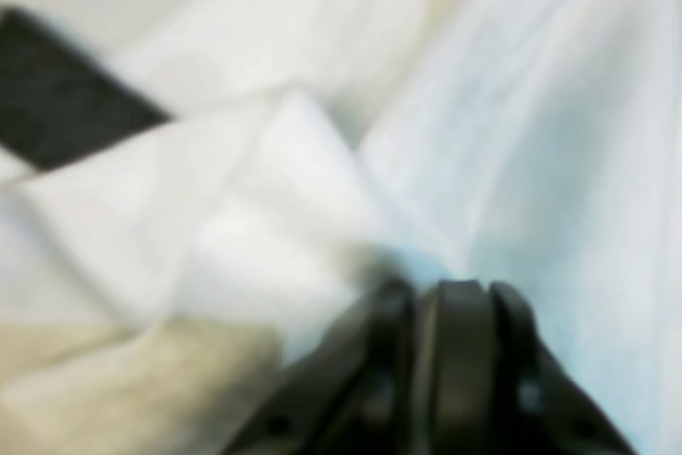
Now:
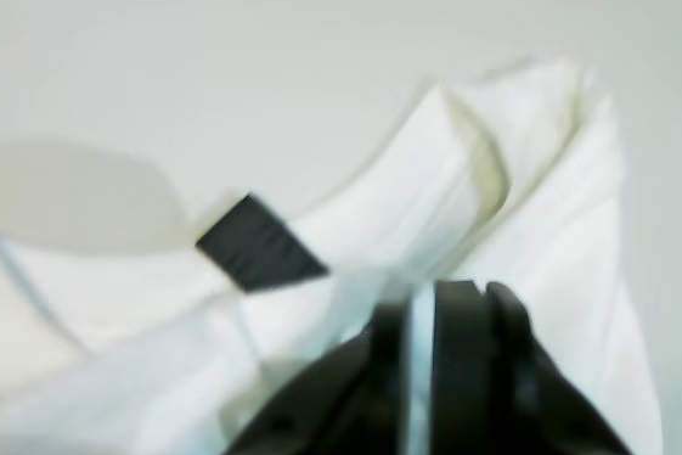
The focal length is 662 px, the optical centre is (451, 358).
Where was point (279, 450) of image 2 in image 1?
on the gripper
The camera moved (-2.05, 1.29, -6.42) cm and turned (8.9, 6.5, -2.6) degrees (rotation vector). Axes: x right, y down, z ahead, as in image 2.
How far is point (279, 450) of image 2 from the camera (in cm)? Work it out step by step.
Same point in image 1: it moves with the camera, so can't triangulate
Depth by eye ≈ 8.2 cm
